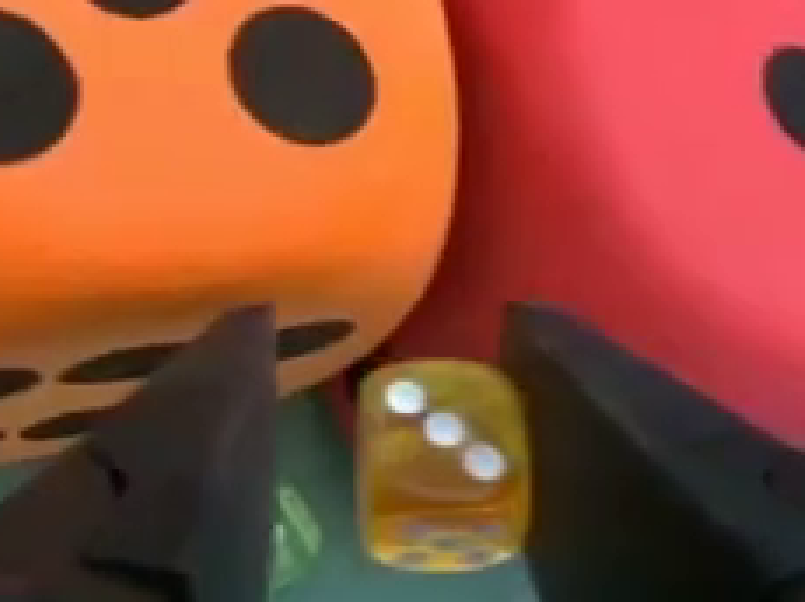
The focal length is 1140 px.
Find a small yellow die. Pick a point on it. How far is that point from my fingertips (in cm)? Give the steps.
Where the fingertips would meet: pixel (385, 345), depth ~ 10.9 cm
Small yellow die: pixel (435, 467), depth ~ 10.1 cm
Ahead = object depth - fingertip depth = 10.1 - 10.9 = -0.8 cm
Right of the fingertips ~ 0.4 cm
Down from the fingertips ~ 1.0 cm
Distance = sqrt(ahead**2 + right**2 + down**2) = sqrt((-0.8)**2 + 0.4**2 + 1.0**2) = 1.3 cm
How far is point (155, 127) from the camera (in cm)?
10.6
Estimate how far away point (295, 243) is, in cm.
11.2
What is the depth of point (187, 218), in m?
0.106
